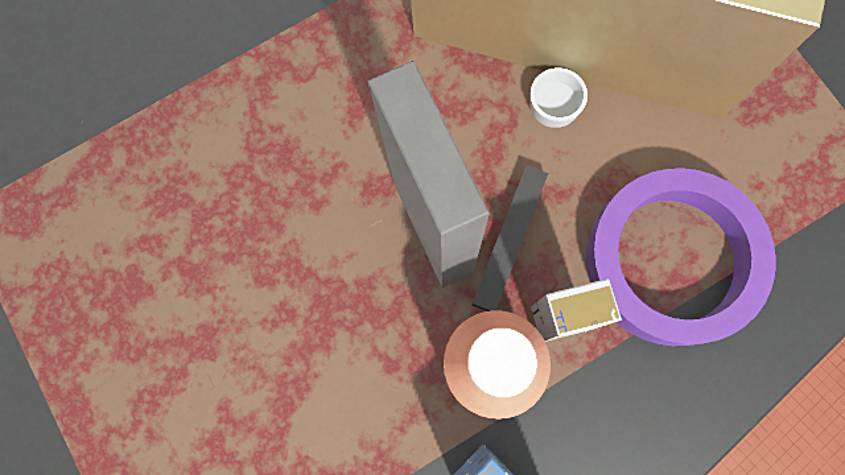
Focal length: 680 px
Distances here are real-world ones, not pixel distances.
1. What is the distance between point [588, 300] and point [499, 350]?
approximately 6 centimeters
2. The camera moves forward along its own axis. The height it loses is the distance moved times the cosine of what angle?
approximately 12 degrees
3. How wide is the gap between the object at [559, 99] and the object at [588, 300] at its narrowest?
approximately 11 centimeters
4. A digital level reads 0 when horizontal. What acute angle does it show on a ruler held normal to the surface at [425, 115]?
approximately 90 degrees
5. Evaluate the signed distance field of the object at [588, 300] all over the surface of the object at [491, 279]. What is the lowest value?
approximately 2 centimeters
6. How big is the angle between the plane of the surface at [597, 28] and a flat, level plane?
approximately 90 degrees
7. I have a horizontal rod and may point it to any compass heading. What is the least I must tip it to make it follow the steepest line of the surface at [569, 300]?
approximately 0 degrees
